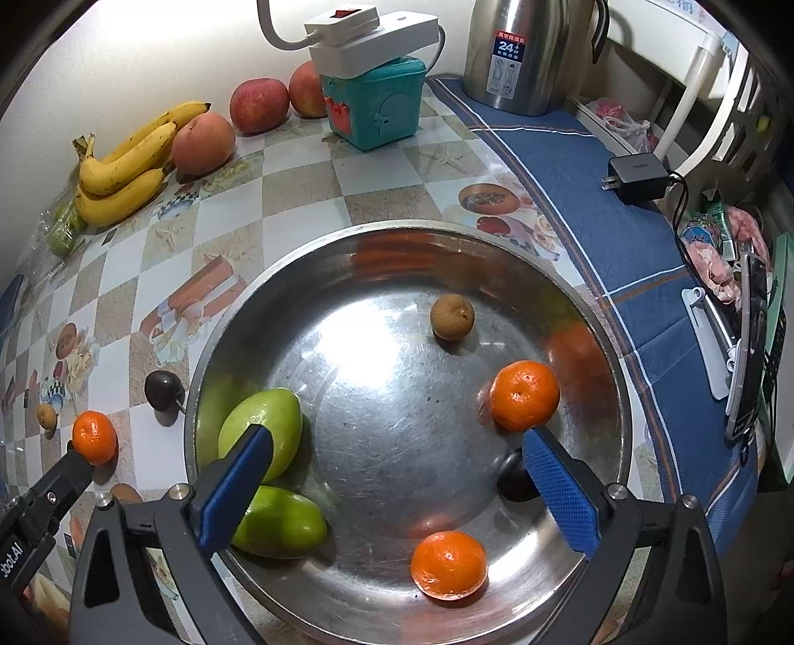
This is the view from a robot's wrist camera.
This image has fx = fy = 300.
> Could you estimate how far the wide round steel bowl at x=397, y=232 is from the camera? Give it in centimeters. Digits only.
16.6
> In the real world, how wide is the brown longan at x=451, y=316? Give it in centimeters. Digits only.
2.4
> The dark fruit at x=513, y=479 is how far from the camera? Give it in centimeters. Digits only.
12.9
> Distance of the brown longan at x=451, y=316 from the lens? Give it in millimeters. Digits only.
156
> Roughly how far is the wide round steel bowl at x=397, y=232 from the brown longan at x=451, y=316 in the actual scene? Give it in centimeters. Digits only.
5.7
